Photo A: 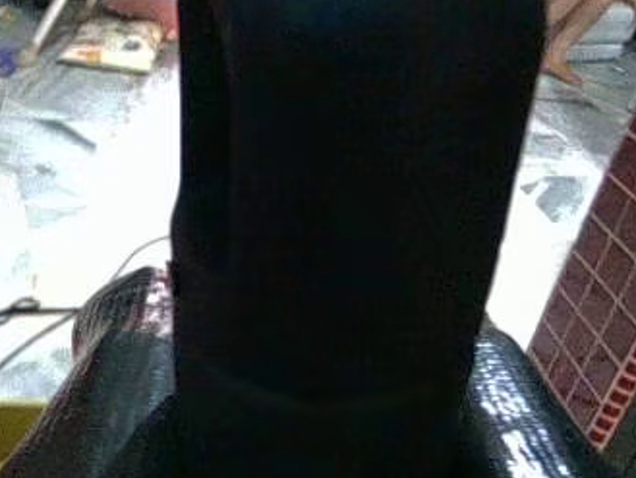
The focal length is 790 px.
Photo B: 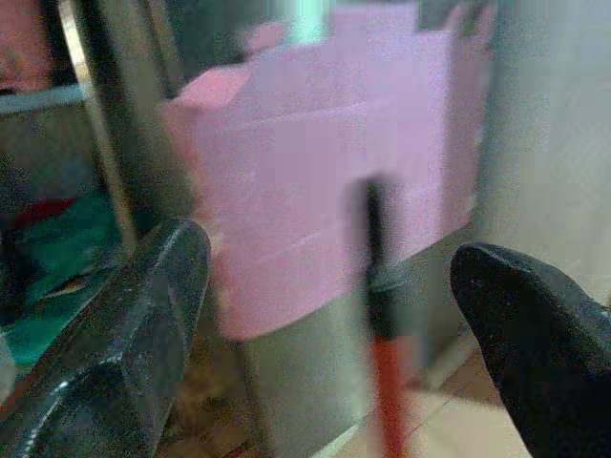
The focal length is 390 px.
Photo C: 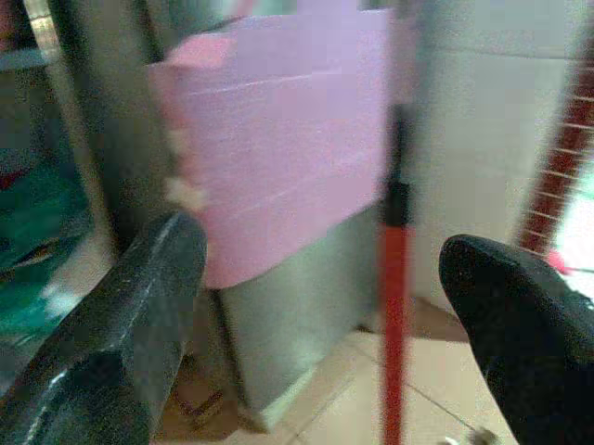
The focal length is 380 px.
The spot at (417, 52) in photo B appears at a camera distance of 59.7 centimeters.
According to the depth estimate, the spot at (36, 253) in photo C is 68.6 centimeters from the camera.
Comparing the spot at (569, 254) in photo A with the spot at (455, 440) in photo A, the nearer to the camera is the spot at (455, 440) in photo A.
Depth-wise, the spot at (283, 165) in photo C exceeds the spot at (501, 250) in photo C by 51.8 centimeters.
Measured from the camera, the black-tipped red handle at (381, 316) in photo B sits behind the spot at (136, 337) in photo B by 13.5 centimeters.
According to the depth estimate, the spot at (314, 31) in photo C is 55.7 centimeters from the camera.
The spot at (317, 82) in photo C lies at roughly 59.8 centimeters from the camera.
